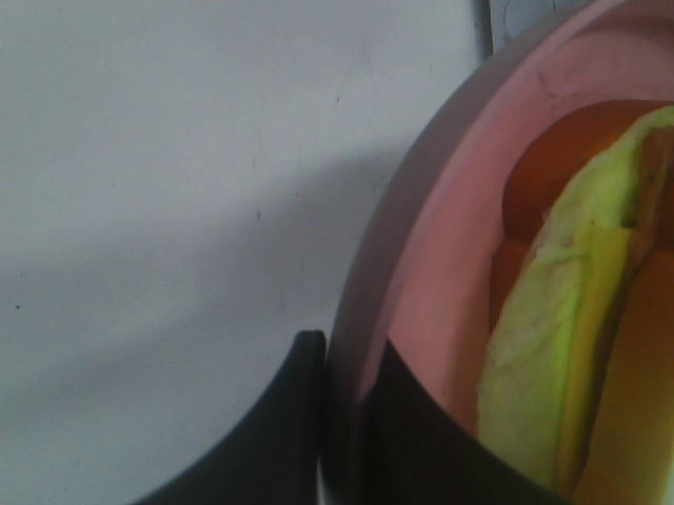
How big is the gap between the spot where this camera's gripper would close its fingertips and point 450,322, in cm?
3.3

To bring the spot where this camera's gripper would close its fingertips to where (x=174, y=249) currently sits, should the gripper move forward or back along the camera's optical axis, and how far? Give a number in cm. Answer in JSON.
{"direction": "forward", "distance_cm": 14.7}

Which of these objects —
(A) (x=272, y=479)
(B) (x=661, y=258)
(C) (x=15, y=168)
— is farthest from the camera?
(C) (x=15, y=168)

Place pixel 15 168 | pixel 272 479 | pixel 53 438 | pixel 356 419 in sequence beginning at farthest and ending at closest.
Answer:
1. pixel 53 438
2. pixel 15 168
3. pixel 356 419
4. pixel 272 479

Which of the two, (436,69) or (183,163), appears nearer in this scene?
(183,163)

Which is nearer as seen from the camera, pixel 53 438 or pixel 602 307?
pixel 602 307

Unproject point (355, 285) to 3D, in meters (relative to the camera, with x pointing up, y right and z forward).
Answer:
(-0.010, 0.004, 0.099)

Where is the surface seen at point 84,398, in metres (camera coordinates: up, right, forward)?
(-0.080, -0.120, 0.253)

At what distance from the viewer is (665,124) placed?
0.131 meters

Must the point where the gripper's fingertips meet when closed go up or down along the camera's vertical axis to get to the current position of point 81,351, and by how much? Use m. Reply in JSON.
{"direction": "down", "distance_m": 0.025}

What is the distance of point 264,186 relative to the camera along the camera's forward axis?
0.954ft

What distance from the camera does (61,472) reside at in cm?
25.2

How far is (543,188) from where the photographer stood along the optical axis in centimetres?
13.0

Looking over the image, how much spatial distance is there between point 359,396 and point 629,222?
0.081 m

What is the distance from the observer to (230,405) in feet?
0.973

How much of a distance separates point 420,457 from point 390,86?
287 mm

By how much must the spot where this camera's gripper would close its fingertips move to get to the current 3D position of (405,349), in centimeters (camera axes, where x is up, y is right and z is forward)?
(0.2, 1.7, 0.8)

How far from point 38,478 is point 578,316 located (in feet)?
0.819

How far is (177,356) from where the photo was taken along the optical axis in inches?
10.86

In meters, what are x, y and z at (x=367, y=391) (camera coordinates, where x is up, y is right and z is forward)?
(-0.027, 0.005, 0.090)

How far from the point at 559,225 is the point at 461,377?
0.046m

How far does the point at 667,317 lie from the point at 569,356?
2.3cm

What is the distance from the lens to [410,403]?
8.4 cm

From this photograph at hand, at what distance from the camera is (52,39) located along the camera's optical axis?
0.745 ft

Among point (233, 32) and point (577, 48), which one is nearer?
point (577, 48)

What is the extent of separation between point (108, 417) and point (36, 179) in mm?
120

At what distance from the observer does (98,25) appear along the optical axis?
0.774 ft
